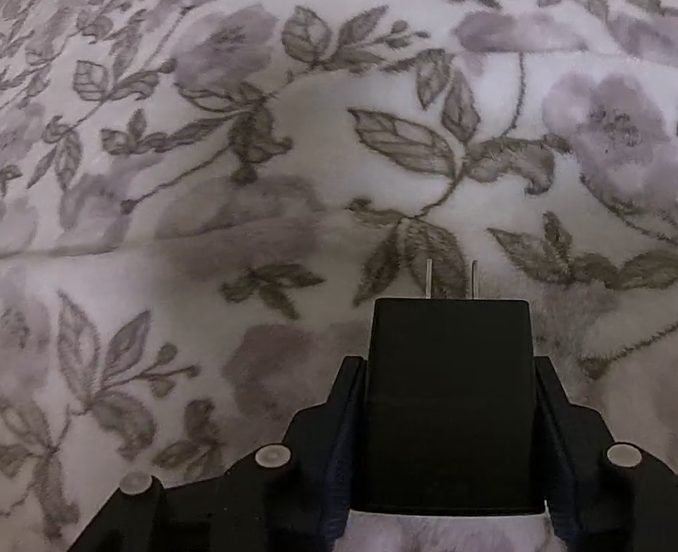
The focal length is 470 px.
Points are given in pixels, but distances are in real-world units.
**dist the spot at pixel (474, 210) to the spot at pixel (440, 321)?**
Roughly 7.9 cm

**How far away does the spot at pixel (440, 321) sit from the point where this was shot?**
Roughly 10.3 cm

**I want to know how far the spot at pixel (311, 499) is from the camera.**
Roughly 7.4 cm

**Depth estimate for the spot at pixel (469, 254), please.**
Roughly 16.3 cm

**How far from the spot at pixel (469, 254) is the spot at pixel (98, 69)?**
Roughly 25.5 cm

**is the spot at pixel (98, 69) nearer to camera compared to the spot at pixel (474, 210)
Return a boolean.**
False

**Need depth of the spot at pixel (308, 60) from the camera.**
Roughly 21.2 cm

